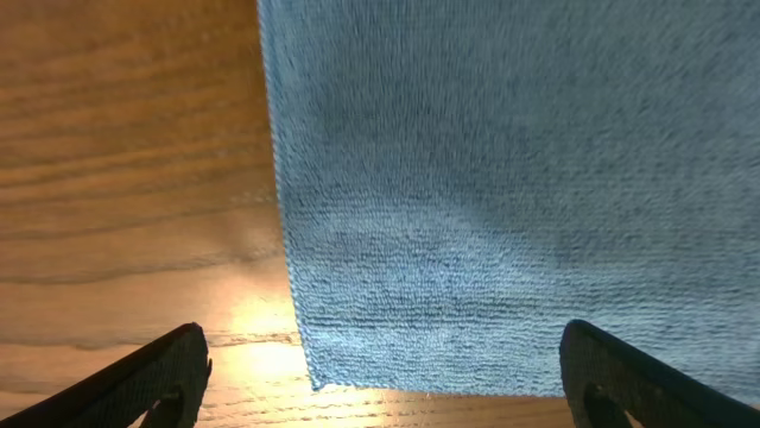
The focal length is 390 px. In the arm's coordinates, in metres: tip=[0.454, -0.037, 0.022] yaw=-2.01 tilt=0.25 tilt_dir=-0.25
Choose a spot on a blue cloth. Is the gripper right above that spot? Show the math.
Blue cloth: pixel (518, 137)
Going straight down, the gripper lands at: (381, 302)
Offset right in the image ≈ 0.039 m
Offset up in the image ≈ 0.053 m
Image right, in the arm's axes = (cos(yaw), sin(yaw)) = (cos(-2.01), sin(-2.01)) = (-0.425, -0.905)
Image up, in the arm's axes = (-sin(yaw), cos(yaw)) = (0.905, -0.425)
Move = offset right · image right + offset up · image up = 0.039 · (-0.425, -0.905) + 0.053 · (0.905, -0.425) = (0.031, -0.058) m
Target = tip + move = (0.454, -0.037) + (0.031, -0.058) = (0.485, -0.095) m
Distance to move = √(0.031² + (-0.058)²) = 0.066 m
Lined up (within 0.02 m)? 0.066 ≥ 0.02, so no
